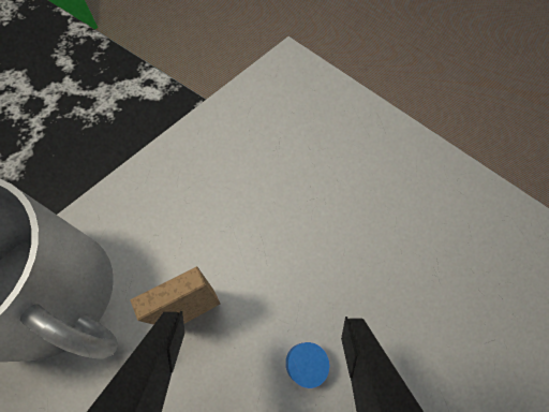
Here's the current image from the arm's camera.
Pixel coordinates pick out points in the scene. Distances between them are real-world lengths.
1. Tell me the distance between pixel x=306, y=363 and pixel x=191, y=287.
9 cm
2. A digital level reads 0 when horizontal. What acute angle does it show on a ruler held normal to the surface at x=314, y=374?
90 deg
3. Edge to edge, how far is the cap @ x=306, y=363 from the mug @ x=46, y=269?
10 cm
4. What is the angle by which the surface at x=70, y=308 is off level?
90 deg
